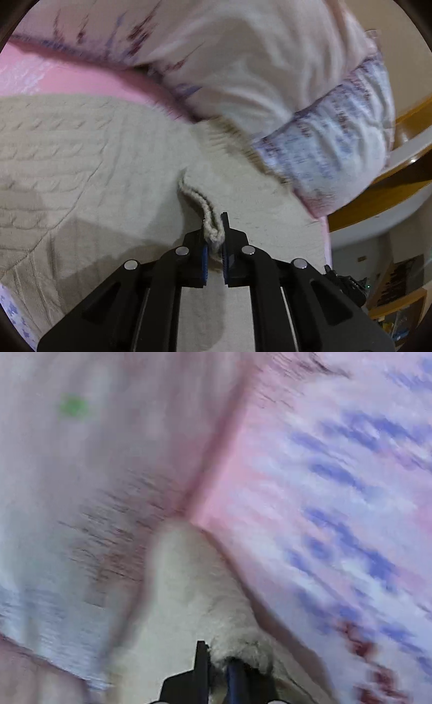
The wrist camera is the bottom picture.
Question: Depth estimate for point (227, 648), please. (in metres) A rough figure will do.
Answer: Around 0.11 m.

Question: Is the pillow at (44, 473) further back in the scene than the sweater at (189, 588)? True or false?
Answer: True.

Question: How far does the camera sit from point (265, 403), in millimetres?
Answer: Around 191 mm.

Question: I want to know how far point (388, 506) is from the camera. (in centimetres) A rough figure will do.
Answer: Around 9 cm.

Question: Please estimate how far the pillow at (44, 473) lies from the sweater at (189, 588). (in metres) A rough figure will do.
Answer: Around 0.15 m.

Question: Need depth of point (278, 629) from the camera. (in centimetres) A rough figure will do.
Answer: Around 12 cm.

